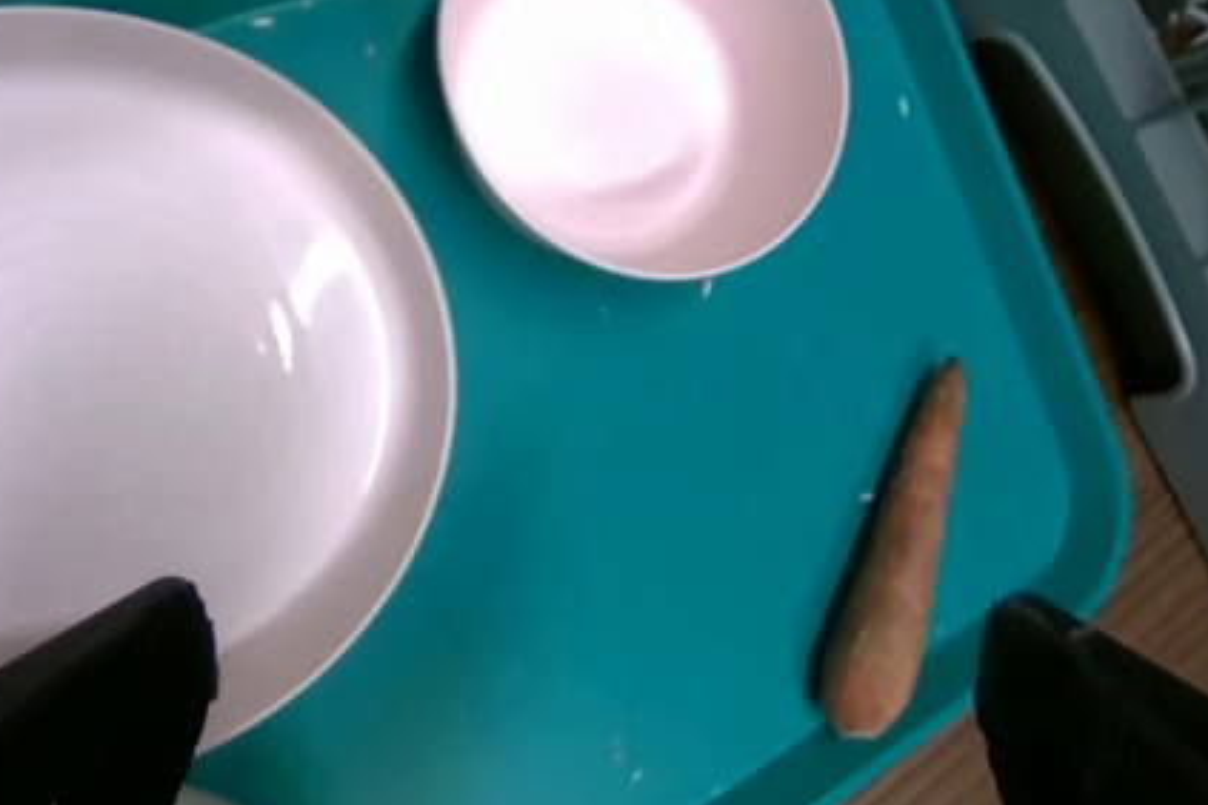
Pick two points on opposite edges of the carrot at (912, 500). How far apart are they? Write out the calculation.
Physical size: about 12.4 cm
Endpoints: (853, 738), (946, 367)
Size in pixels = sqrt((946 - 853)^2 + (738 - 367)^2) = 382 px
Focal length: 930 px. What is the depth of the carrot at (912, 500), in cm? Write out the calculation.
Distance from the camera = focal length * physical size / size in pixels = 930 * 12.4 / 382 = 30.2 cm
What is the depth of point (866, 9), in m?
0.335
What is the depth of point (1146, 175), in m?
0.310
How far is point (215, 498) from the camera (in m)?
0.245
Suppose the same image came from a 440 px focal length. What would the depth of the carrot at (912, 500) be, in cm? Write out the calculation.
Distance from the camera = focal length * physical size / size in pixels = 440 * 12.4 / 382 = 14.3 cm
